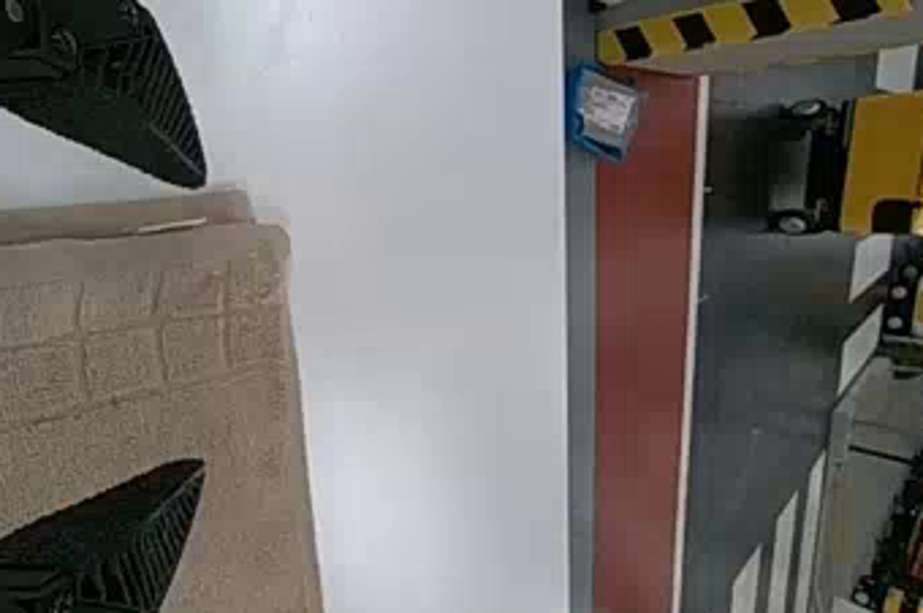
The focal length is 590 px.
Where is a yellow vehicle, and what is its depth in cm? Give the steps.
Pixel: (861, 166)
Opposite edges: (864, 99), (864, 234)
Apparent size = 234 - 99 = 135 px
Actual size: about 70.9 cm
Depth = focal length * actual size / apparent size = 590 * 70.9 / 135 = 309.9 cm
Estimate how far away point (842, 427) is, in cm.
554.3
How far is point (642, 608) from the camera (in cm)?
288.7
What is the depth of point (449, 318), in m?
0.395
